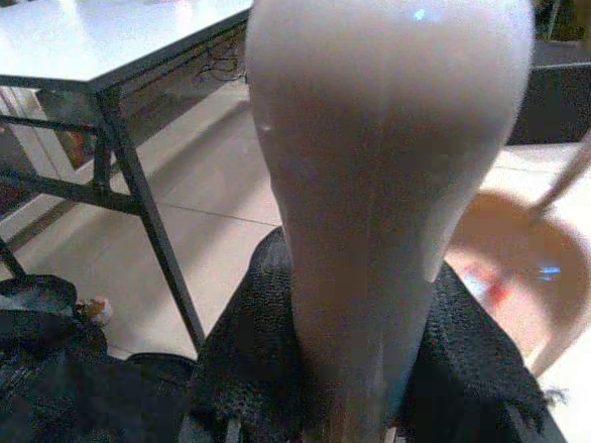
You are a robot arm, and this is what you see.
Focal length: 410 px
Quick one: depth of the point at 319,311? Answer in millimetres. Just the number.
55

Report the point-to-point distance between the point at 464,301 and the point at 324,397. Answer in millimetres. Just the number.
27

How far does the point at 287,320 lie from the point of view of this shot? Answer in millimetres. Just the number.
61

